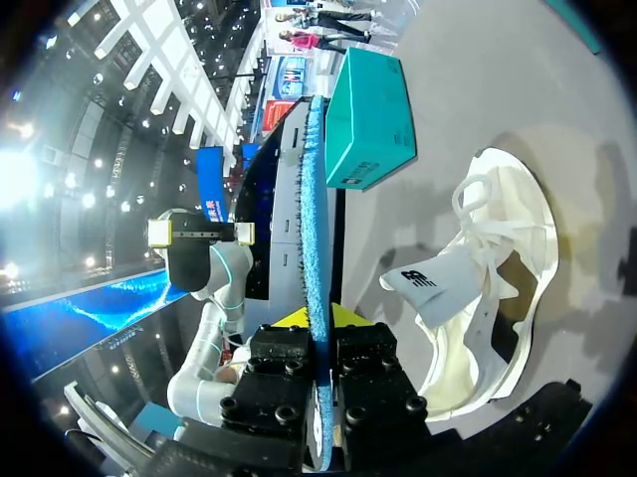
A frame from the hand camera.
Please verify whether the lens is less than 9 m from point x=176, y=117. Yes
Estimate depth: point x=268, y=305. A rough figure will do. Approximately 2.6 m
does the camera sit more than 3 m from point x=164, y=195 Yes
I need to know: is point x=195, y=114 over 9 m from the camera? No
